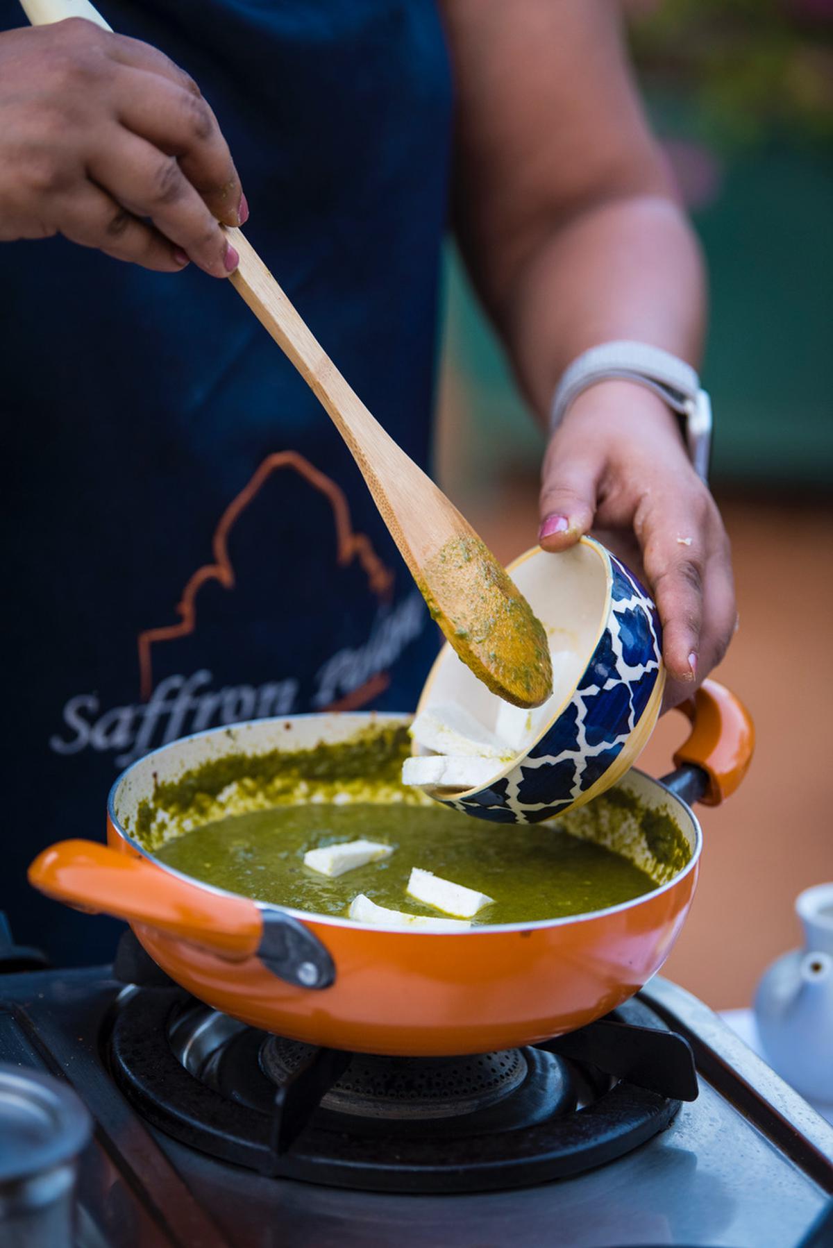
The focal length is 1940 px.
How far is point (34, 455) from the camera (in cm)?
98.8
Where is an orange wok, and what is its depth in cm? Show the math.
Location: (384, 961)
Edges: (44, 891), (688, 906)
Size in the image = sqrt((688 - 44)**2 + (906 - 891)**2) = 644 px
Actual size ~ 23.3 cm
Distance from the camera = focal length * actual size / size in the image = 1940 * 23.3 / 644 = 70.2 cm
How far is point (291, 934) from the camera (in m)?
0.68
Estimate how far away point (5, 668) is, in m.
1.00
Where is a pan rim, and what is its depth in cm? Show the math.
Location: (377, 926)
Edges: (107, 811), (677, 886)
Size in the image = sqrt((677 - 107)**2 + (886 - 811)**2) = 575 px
Actual size ~ 20.5 cm
Distance from the camera = focal length * actual size / size in the image = 1940 * 20.5 / 575 = 69.2 cm
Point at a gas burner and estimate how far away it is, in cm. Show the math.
Location: (398, 1101)
Edges: (118, 1081), (692, 1096)
Size in the image = sqrt((692 - 118)**2 + (1096 - 1081)**2) = 574 px
Actual size ~ 22.0 cm
Distance from the camera = focal length * actual size / size in the image = 1940 * 22.0 / 574 = 74.4 cm
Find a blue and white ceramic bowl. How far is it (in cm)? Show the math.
Location: (581, 693)
Edges: (503, 822), (618, 561)
Size in the image = sqrt((618 - 503)**2 + (822 - 561)**2) = 285 px
Actual size ~ 12.1 cm
Distance from the camera = focal length * actual size / size in the image = 1940 * 12.1 / 285 = 82.4 cm
